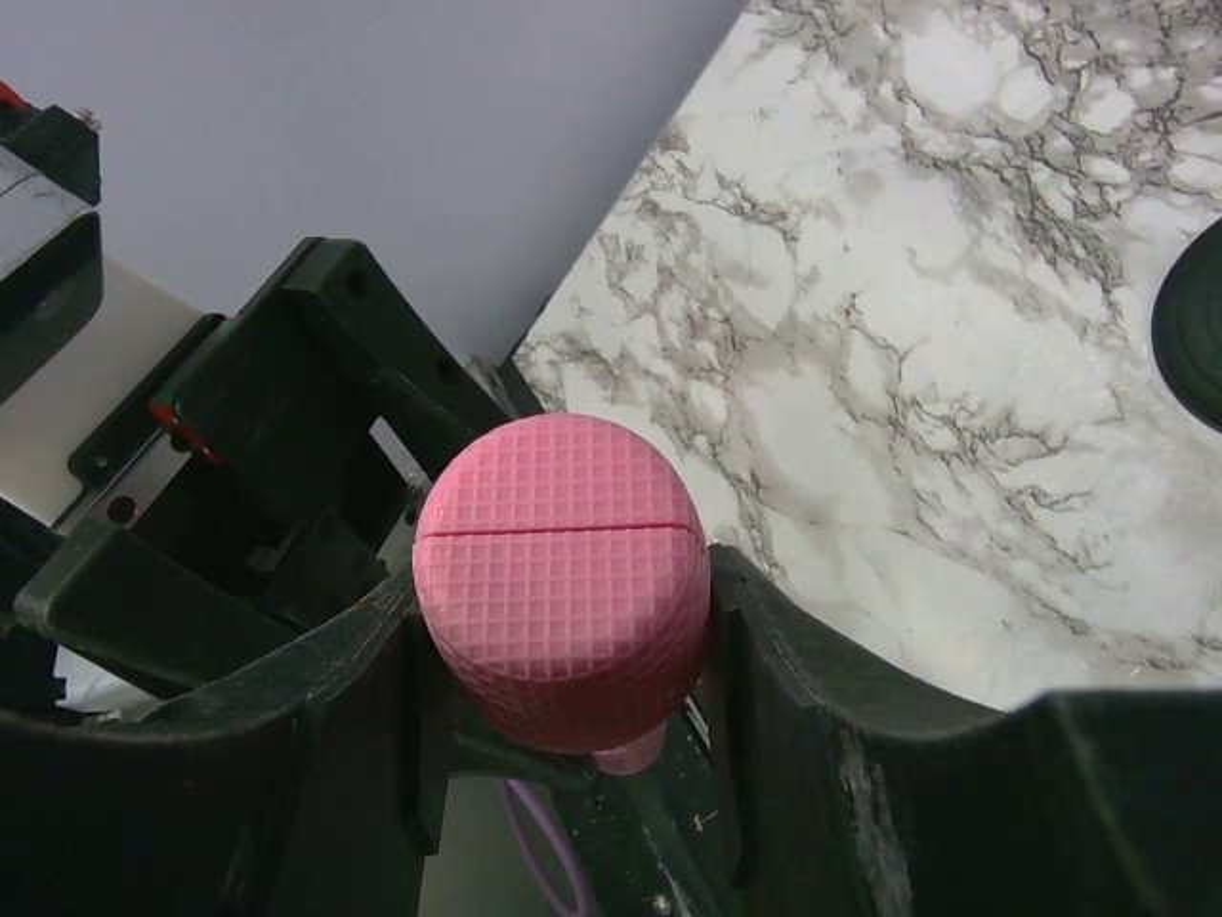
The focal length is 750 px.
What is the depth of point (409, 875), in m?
0.097
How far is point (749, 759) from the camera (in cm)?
8.9
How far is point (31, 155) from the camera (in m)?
0.129
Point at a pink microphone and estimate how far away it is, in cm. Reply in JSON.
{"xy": [558, 554], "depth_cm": 9.1}
